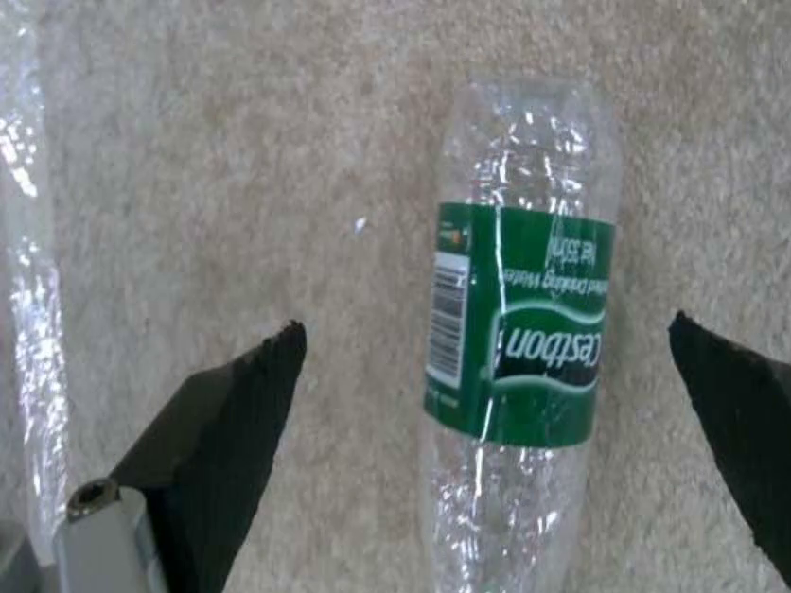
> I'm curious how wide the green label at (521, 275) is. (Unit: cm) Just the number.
5.4
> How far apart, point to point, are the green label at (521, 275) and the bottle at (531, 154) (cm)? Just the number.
2.8
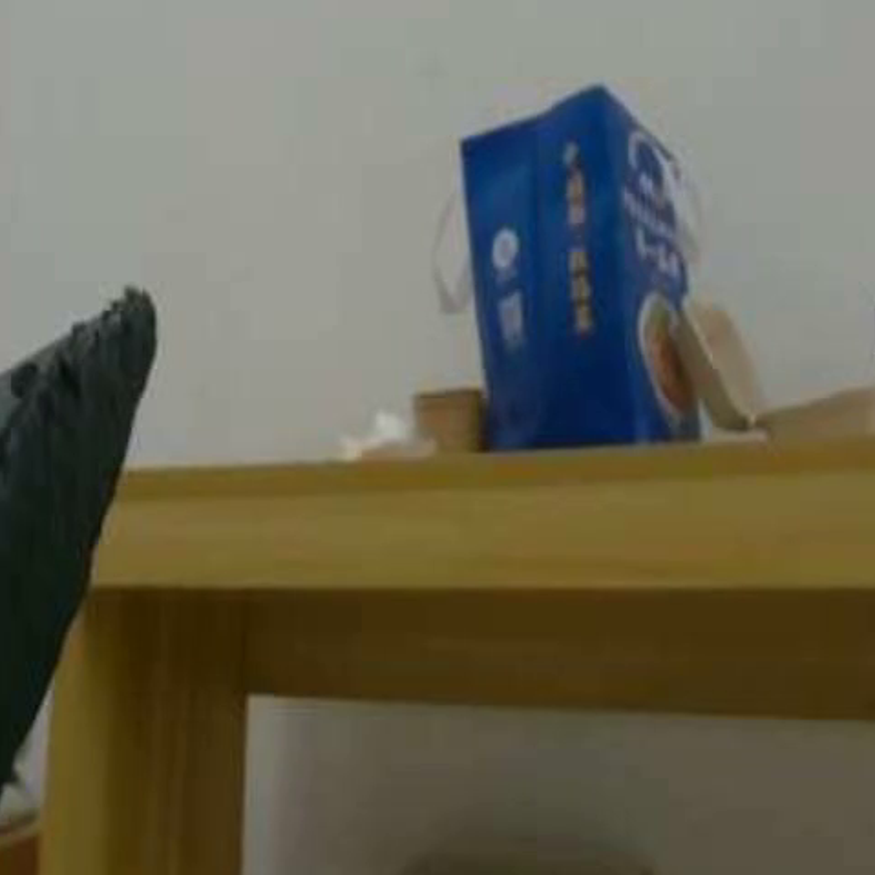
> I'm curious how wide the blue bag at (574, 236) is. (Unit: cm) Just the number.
26.1
